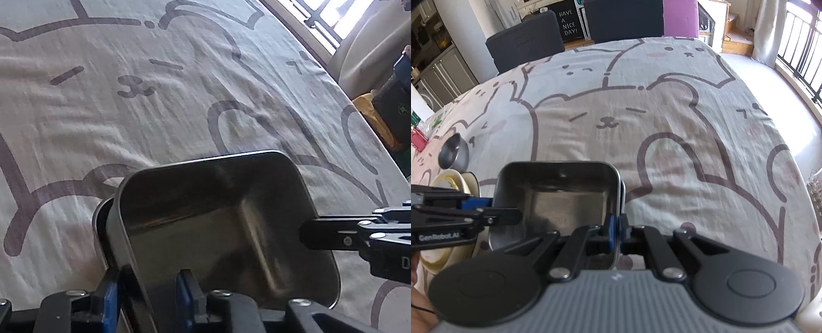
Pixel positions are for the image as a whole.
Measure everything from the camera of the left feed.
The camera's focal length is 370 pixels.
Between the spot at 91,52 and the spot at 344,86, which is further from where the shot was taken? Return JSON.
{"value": "spot at 344,86"}
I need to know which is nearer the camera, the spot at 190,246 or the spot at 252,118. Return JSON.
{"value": "spot at 190,246"}
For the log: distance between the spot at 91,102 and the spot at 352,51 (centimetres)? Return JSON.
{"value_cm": 216.9}
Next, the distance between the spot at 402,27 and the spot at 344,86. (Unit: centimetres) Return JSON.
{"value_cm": 54.0}
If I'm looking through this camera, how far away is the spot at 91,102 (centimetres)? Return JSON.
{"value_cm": 28.2}
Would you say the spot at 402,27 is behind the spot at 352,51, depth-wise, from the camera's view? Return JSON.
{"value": false}
